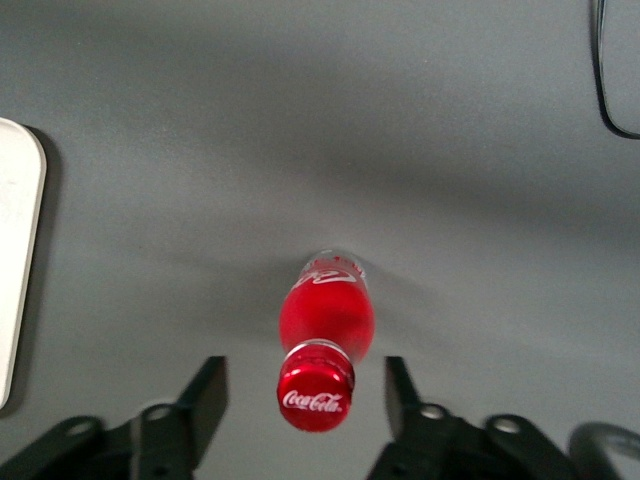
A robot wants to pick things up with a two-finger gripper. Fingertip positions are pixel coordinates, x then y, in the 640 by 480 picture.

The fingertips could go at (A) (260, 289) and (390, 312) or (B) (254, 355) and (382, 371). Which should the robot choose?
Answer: B

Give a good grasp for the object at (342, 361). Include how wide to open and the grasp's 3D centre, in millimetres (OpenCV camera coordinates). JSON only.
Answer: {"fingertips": [[259, 353], [377, 370]], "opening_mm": 49, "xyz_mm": [-3, 50, 160]}

